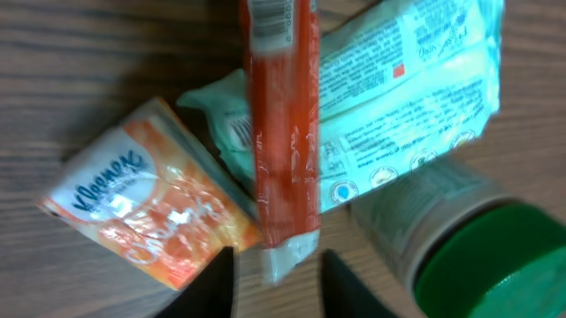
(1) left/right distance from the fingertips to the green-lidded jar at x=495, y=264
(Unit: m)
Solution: Right: 0.076 m
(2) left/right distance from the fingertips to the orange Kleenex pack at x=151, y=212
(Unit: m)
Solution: Left: 0.048 m
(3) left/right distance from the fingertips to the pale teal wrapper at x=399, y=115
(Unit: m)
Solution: Right: 0.050 m
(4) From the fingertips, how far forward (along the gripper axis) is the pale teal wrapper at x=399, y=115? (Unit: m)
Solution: 0.046 m
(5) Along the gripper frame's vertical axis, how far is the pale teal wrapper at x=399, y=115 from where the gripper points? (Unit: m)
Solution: Up: 0.037 m
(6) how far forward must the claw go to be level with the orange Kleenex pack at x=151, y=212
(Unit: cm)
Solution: 1.6 cm
